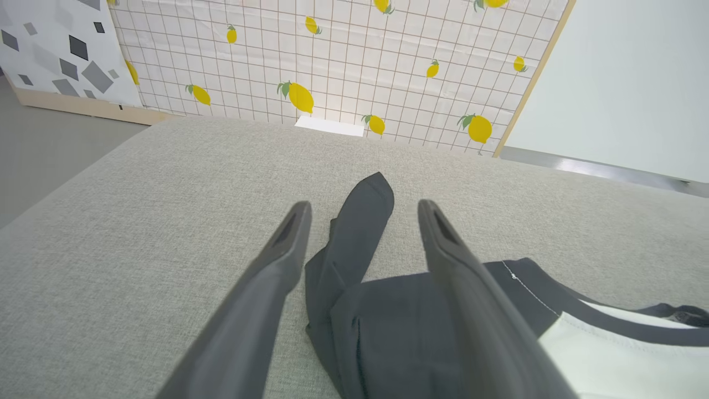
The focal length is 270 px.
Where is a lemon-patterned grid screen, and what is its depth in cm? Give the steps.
Location: (333, 56)
Edges: (139, 77), (537, 77)
Apparent span = 537 - 139 = 398 px
Actual span ≈ 118.7 cm
Distance from the camera = focal length × actual span / apparent span = 270 × 118.7 / 398 = 80.5 cm
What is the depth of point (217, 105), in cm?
88.3
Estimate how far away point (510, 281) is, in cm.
21.3
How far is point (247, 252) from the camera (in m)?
0.219
